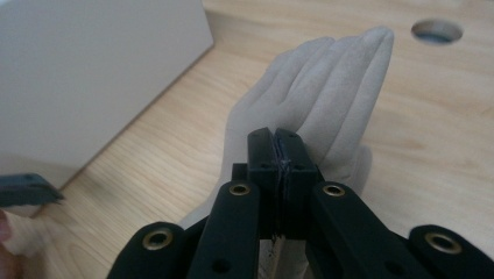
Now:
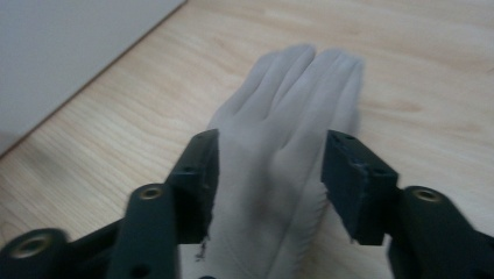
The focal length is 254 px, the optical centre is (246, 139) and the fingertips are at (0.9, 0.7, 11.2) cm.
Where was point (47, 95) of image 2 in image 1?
[101, 133]
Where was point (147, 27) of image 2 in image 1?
[181, 69]
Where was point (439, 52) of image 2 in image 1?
[438, 96]
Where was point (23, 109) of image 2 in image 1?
[83, 146]
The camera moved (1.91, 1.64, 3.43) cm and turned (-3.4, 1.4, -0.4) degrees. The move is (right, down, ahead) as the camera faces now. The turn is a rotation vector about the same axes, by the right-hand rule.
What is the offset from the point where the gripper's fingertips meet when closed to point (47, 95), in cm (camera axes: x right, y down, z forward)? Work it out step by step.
Same point in image 1: (101, 133)
Lens distortion: small
Without the rotation = (101, 133) rotated by (3.4, -1.4, 0.4) degrees = (92, 117)
Disparity in x = 92 - 47 = 45 px
Pixels from centre = 92 - 246 = -154 px
Depth = (focal length * move right - pixels from centre * move ahead) / disparity = (254 * 1.91 - (-154) * 3.43) / 45 = (485.14 - (-528.22)) / 45 = 1013.36 / 45 = 22.5 cm
Right of the camera ≈ -17.9 cm
Down from the camera ≈ -3.9 cm
Offset = (right, down, depth) - fingertips = (-17.9, -3.9, 22.5) - (0.9, 0.7, 11.2) = (-18.8, -4.6, 11.3) cm
If I closed now, would that point be between the fingertips? no
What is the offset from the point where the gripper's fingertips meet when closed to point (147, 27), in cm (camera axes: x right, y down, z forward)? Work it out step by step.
Same point in image 1: (181, 69)
Lens distortion: small
Without the rotation = (181, 69) rotated by (3.4, -1.4, 0.4) degrees = (174, 51)
Disparity in x = 174 - 147 = 27 px
Pixels from centre = 174 - 246 = -72 px
Depth = (focal length * move right - pixels from centre * move ahead) / disparity = (254 * 1.91 - (-72) * 3.43) / 27 = (485.14 - (-246.96)) / 27 = 732.1 / 27 = 27.1 cm
Right of the camera ≈ -10.7 cm
Down from the camera ≈ -12.1 cm
Offset = (right, down, depth) - fingertips = (-10.7, -12.1, 27.1) - (0.9, 0.7, 11.2) = (-11.6, -12.8, 15.9) cm
If I closed now, would that point be between the fingertips? no
